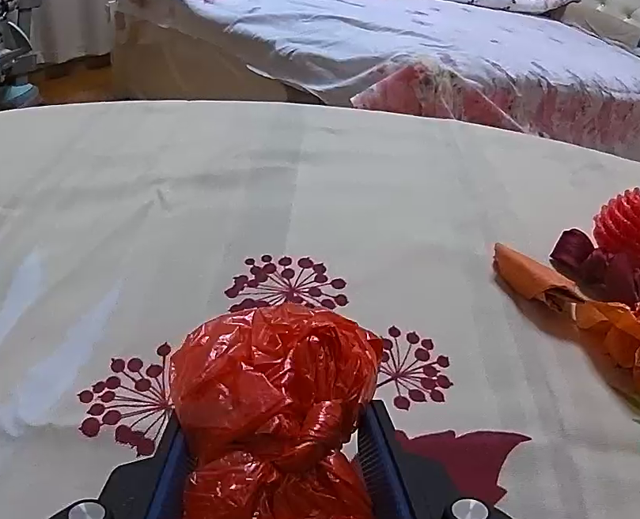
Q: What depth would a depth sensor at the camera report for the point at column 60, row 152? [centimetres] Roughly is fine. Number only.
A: 33
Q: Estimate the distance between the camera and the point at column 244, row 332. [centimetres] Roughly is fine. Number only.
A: 11
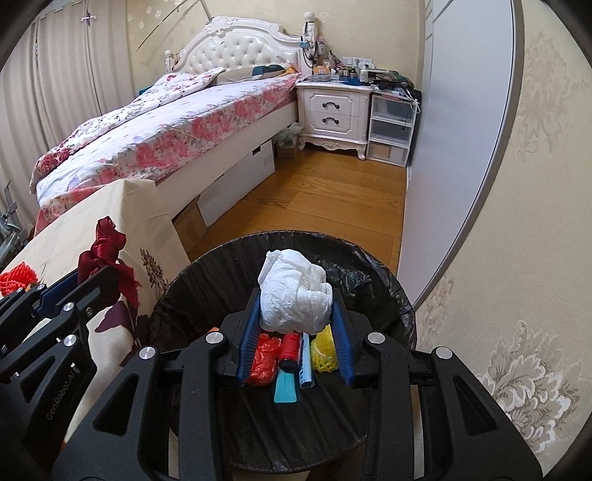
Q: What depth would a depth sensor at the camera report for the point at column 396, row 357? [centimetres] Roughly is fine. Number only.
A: 7
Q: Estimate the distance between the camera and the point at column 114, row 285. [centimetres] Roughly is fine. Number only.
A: 11
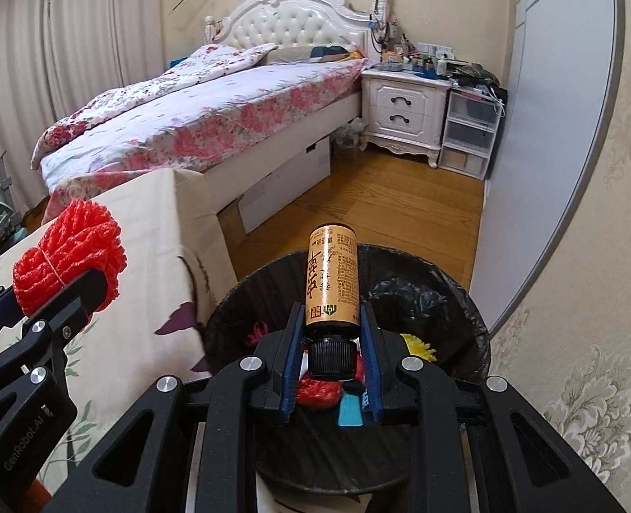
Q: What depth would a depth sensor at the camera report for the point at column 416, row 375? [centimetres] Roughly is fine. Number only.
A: 7
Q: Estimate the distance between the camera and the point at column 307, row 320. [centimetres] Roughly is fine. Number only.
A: 11
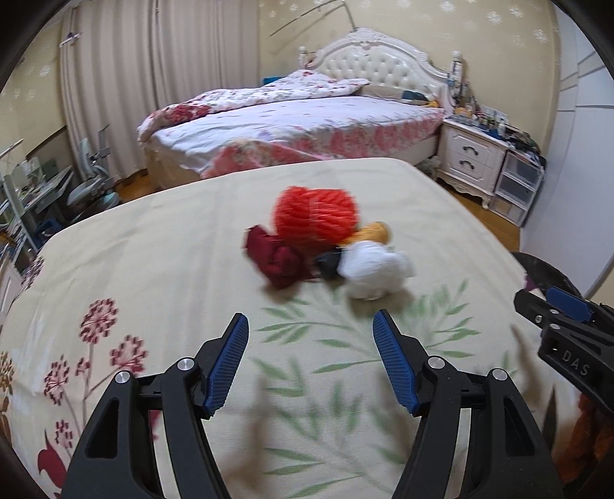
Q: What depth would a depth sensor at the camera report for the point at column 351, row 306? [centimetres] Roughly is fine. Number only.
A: 17
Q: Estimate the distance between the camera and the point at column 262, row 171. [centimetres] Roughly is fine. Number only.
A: 34
